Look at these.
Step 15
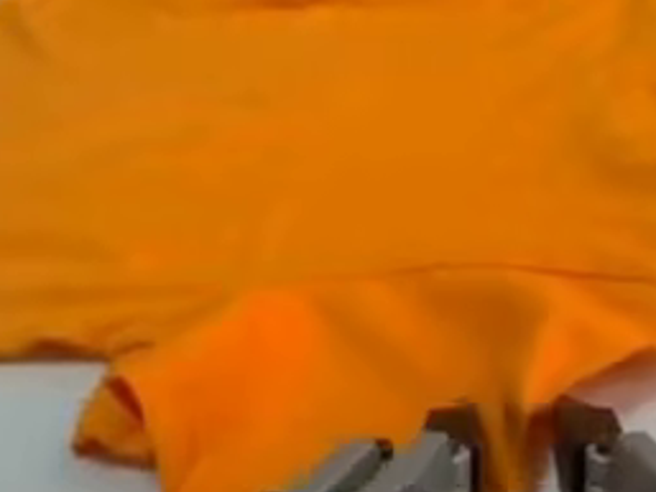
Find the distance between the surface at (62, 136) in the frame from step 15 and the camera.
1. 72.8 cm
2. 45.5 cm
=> 2. 45.5 cm
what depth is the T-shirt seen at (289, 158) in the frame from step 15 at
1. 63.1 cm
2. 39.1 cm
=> 2. 39.1 cm
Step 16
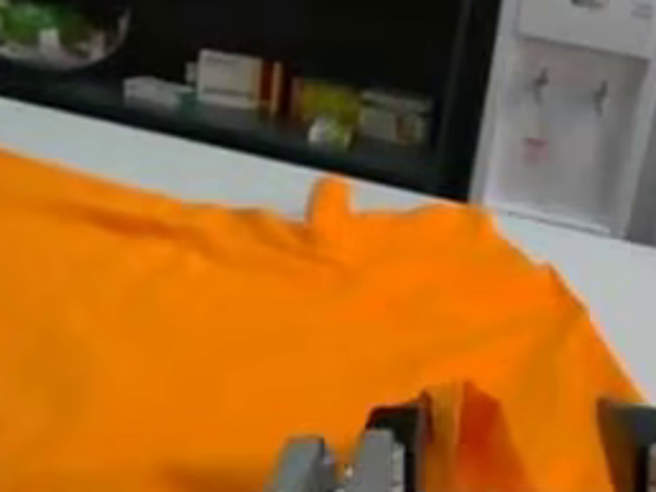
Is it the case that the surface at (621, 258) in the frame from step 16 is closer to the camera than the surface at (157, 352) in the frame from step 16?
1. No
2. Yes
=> 1. No
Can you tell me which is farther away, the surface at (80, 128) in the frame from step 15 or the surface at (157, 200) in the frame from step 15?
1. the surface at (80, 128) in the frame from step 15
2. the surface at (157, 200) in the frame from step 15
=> 1. the surface at (80, 128) in the frame from step 15
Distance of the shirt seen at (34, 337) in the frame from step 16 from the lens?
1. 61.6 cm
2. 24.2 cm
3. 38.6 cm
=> 3. 38.6 cm
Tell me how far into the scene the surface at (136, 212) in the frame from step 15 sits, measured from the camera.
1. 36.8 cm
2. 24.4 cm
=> 1. 36.8 cm
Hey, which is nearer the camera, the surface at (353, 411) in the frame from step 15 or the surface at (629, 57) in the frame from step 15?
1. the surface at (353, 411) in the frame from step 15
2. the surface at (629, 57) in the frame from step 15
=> 1. the surface at (353, 411) in the frame from step 15
